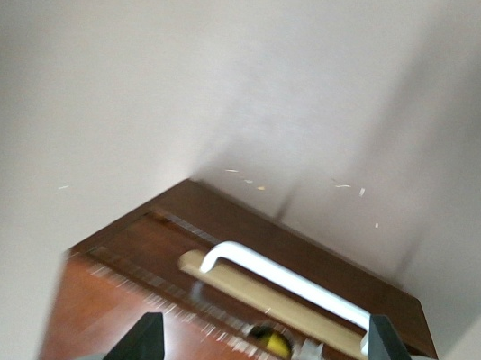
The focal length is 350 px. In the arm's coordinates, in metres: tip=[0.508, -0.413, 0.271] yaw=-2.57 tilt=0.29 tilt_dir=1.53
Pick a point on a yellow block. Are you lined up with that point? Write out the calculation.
Yellow block: at (278, 343)
Where the gripper would land: (318, 168)
Gap right in the picture ~ -0.014 m
Gap up in the picture ~ -0.088 m
Picture right, in the arm's axes = (cos(yaw), sin(yaw)) = (cos(-2.57), sin(-2.57)) = (-0.841, -0.541)
Picture up, in the arm's axes = (-sin(yaw), cos(yaw)) = (0.541, -0.841)
Move = gap right * picture right + gap up * picture up = -0.014 * (-0.841, -0.541) + (-0.088) * (0.541, -0.841) = (-0.036, 0.082) m
Goal = tip + move = (0.508, -0.413) + (-0.036, 0.082) = (0.472, -0.331) m
Distance to move = sqrt((-0.036)**2 + 0.082**2) = 0.090 m
Lined up (within 0.02 m)? 0.090 >= 0.02, so no
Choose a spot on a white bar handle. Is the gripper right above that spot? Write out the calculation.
White bar handle: at (286, 279)
Where the gripper would land: (318, 168)
Gap right in the picture ~ -0.012 m
Gap up in the picture ~ -0.053 m
Picture right, in the arm's axes = (cos(yaw), sin(yaw)) = (cos(-2.57), sin(-2.57)) = (-0.841, -0.541)
Picture up, in the arm's axes = (-sin(yaw), cos(yaw)) = (0.541, -0.841)
Move = gap right * picture right + gap up * picture up = -0.012 * (-0.841, -0.541) + (-0.053) * (0.541, -0.841) = (-0.019, 0.051) m
Goal = tip + move = (0.508, -0.413) + (-0.019, 0.051) = (0.489, -0.362) m
Distance to move = sqrt((-0.019)**2 + 0.051**2) = 0.054 m
Lined up (within 0.02 m)? 0.054 >= 0.02, so no
